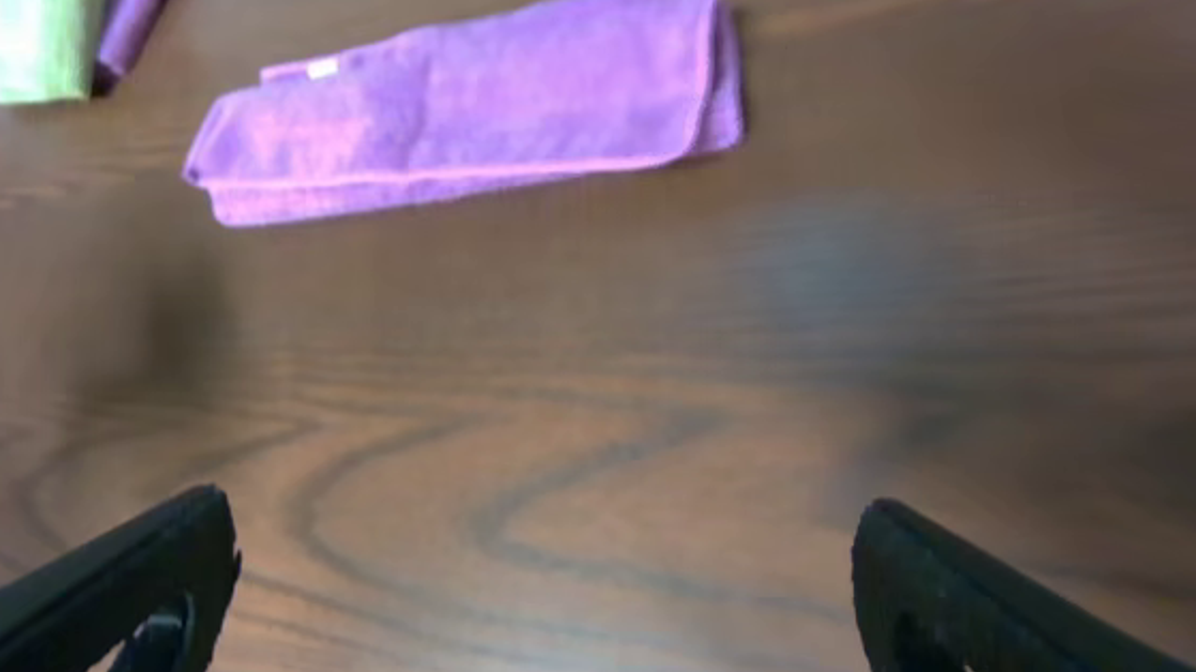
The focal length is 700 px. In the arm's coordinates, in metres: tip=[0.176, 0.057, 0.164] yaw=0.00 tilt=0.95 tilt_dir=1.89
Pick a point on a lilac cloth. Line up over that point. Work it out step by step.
Lilac cloth: at (572, 86)
Going straight down, the gripper lands at: (742, 599)
Gap right in the picture: about -0.051 m
Gap up in the picture: about 0.227 m
Picture right, in the arm's axes = (cos(yaw), sin(yaw)) = (cos(0.00), sin(0.00)) = (1.000, 0.000)
Picture up, in the arm's axes = (-sin(yaw), cos(yaw)) = (0.000, 1.000)
Move = gap right * picture right + gap up * picture up = -0.051 * (1.000, 0.000) + 0.227 * (0.000, 1.000) = (-0.051, 0.227) m
New position = tip + move = (0.176, 0.057) + (-0.051, 0.227) = (0.125, 0.284) m
Length of the move = sqrt((-0.051)^2 + 0.227^2) = 0.233 m
Lined up already (within 0.02 m)? 0.233 >= 0.02, so no
